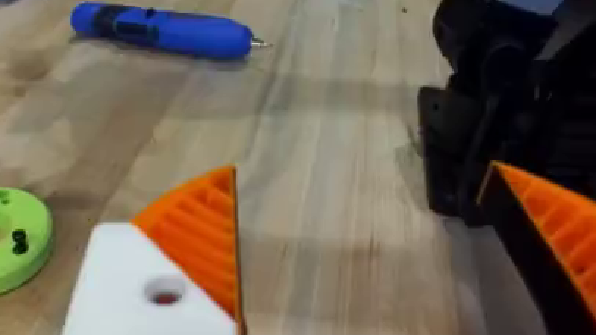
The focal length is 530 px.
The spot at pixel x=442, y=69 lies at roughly 25.9 inches from the camera.
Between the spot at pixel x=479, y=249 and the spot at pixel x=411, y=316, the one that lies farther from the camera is the spot at pixel x=479, y=249.
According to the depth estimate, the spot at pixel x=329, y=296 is 14.2 inches from the camera.
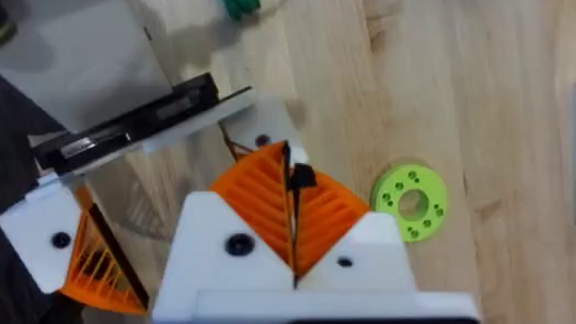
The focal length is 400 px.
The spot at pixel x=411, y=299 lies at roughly 4.3 inches from the camera.
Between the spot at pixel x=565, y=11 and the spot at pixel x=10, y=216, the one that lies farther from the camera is the spot at pixel x=565, y=11.
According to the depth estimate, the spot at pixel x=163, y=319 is 4.8 inches from the camera.
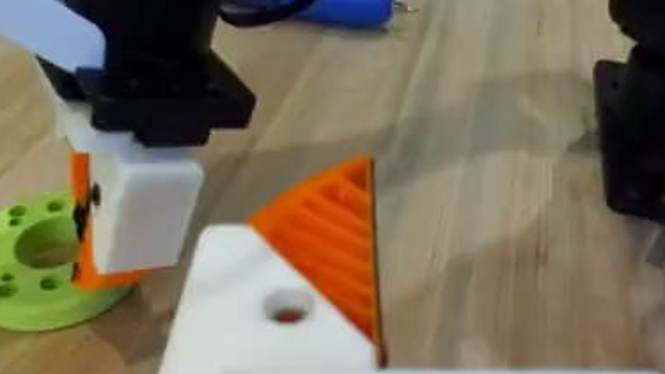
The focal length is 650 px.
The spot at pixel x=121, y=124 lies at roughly 9.4 inches from the camera.
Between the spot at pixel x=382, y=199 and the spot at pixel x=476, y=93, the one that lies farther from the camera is the spot at pixel x=476, y=93.
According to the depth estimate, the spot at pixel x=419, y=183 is 17.1 inches from the camera.
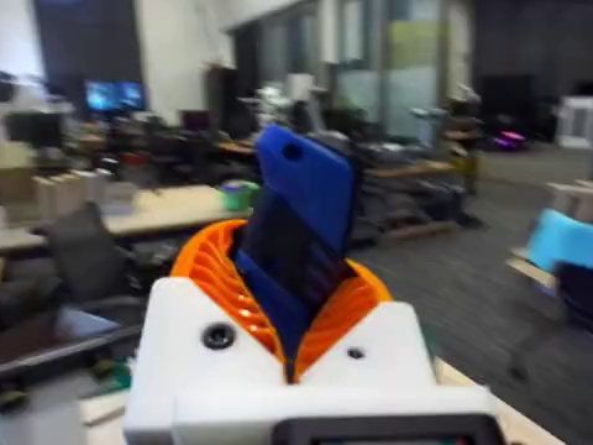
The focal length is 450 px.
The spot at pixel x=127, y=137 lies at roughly 228.4 inches from the camera.
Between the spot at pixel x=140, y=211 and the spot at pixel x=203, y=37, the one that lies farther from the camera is the spot at pixel x=203, y=37.
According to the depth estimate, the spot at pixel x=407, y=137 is 249.4 inches from the camera.
